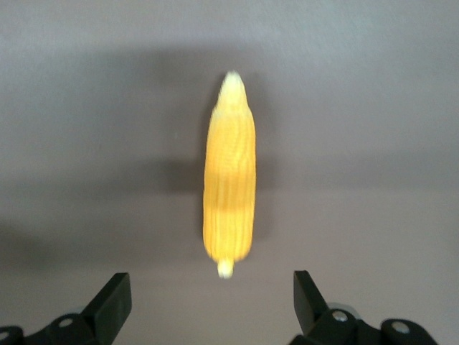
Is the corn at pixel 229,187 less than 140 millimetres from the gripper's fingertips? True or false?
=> True
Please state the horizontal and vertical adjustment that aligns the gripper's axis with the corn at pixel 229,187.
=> 10 millimetres right / 38 millimetres up
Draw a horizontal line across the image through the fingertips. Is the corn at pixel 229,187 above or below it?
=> Above
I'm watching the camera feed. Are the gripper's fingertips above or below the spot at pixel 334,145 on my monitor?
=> Below
